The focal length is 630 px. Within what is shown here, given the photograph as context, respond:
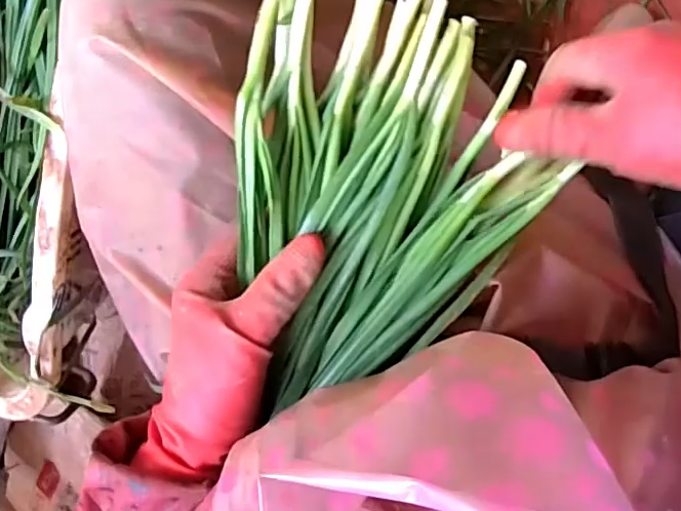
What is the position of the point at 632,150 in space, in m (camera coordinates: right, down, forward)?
(0.118, -0.044, 0.235)

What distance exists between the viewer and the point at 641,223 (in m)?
0.392

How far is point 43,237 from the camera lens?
45.3cm

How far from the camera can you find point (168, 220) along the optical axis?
37.9 centimetres

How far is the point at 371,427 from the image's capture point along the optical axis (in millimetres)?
187

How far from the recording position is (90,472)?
29.0 centimetres

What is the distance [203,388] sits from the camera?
0.293 m

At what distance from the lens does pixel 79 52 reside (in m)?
0.336

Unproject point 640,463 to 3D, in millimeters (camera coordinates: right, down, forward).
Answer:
(107, 78, 203)

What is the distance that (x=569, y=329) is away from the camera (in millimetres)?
323

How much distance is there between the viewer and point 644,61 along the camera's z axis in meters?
0.226
